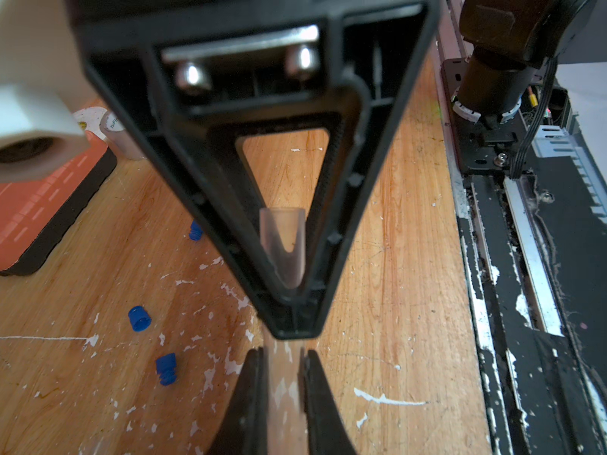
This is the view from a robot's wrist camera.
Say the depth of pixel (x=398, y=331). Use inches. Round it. 9 in.
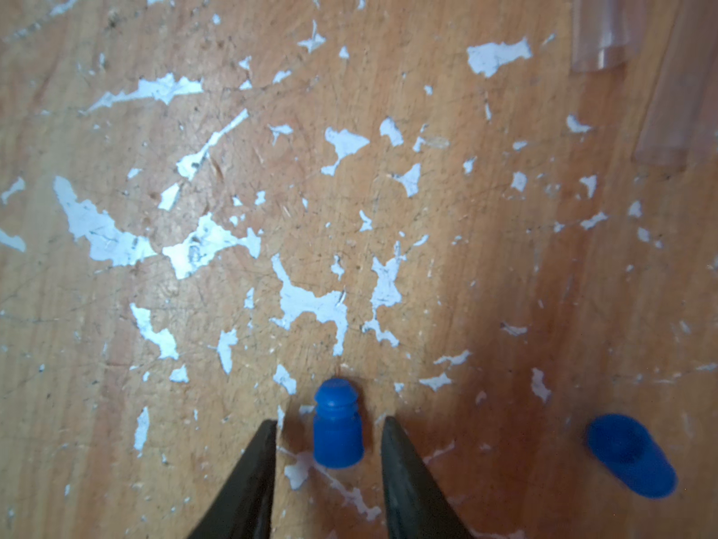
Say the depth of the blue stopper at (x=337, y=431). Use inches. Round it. 4 in.
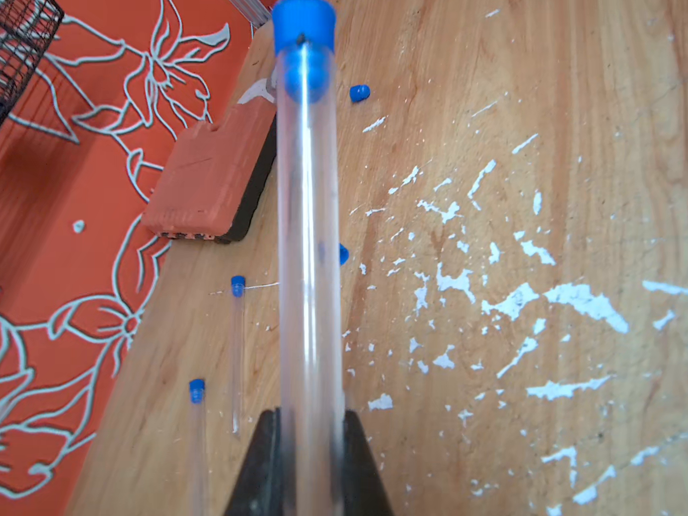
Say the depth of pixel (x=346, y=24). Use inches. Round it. 19 in.
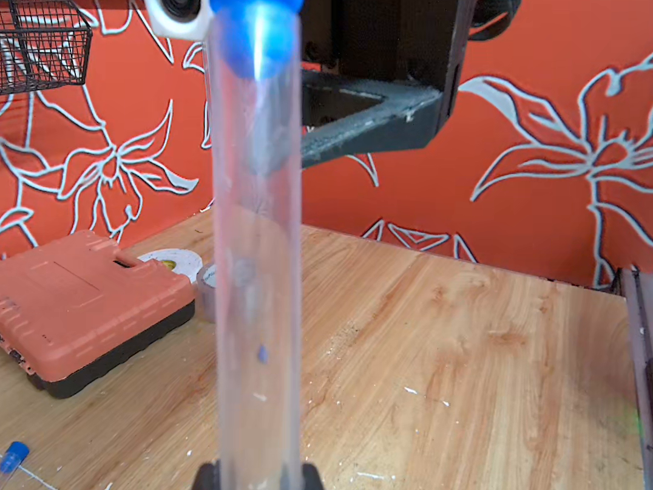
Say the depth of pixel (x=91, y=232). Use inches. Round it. 24 in.
